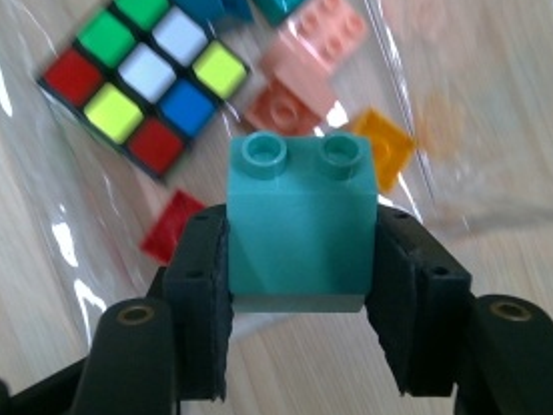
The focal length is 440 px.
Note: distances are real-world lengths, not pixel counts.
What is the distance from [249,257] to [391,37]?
0.198 m

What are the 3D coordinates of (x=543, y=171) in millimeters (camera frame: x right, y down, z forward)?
(161, -22, 268)

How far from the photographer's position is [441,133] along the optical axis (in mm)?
250

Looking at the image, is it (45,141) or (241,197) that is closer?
(241,197)

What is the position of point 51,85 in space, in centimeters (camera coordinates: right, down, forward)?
(-7.7, -4.2, 14.6)

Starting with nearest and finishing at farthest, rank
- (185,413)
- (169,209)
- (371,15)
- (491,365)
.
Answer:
(491,365) → (169,209) → (185,413) → (371,15)

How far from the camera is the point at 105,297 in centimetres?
20.3

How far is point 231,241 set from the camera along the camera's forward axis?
0.288 ft

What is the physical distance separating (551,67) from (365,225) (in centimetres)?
25.4

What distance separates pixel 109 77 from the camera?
15.1 cm

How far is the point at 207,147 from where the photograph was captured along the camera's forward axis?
21.6 cm

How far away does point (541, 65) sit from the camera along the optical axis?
269 millimetres

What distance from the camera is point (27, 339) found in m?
0.195

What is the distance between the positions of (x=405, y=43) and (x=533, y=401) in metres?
0.229

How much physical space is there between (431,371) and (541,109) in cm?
25.2

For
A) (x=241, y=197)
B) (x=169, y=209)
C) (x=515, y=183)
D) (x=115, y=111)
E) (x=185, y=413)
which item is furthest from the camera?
(x=515, y=183)

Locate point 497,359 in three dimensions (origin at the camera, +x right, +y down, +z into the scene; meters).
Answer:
(0.029, 0.020, 0.059)

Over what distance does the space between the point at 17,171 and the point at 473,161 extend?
0.240 m

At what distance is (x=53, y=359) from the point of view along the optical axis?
0.197m

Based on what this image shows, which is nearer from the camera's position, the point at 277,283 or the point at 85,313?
the point at 277,283

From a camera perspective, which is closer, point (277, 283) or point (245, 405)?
point (277, 283)

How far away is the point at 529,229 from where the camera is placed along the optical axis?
26.5cm

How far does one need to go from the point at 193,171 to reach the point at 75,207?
0.058 m
